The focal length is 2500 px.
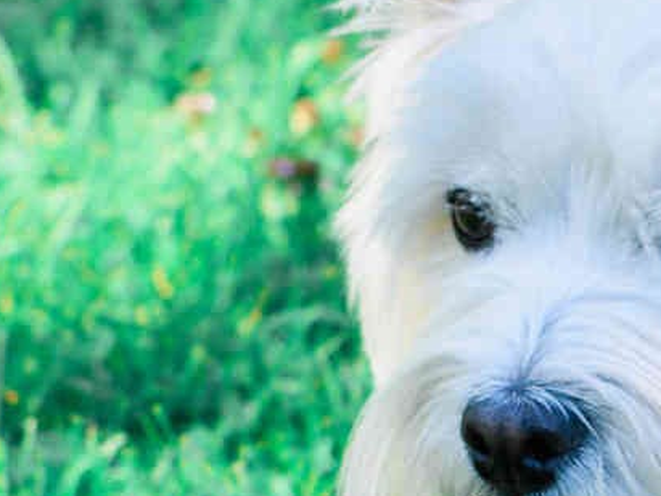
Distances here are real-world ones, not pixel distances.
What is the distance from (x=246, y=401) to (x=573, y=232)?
173 cm

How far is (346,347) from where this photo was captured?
4470mm

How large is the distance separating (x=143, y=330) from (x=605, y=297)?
6.23 feet

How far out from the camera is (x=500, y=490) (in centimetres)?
249

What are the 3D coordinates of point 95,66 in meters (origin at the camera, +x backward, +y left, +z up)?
(-5.49, 0.50, 0.39)

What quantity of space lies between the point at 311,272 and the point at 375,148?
177cm

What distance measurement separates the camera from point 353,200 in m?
2.87

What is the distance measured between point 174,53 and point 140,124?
0.45 meters

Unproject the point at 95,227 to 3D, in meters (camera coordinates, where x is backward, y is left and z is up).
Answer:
(-4.70, 0.43, 0.04)

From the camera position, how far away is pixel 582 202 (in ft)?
8.37

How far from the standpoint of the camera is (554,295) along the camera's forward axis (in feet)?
8.25

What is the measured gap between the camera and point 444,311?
2.64 metres

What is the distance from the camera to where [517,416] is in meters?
2.43

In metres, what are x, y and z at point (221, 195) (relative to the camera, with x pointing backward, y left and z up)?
(-4.82, 0.21, 0.10)

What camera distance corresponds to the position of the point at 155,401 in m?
4.22

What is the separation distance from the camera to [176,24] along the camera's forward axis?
19.1 feet
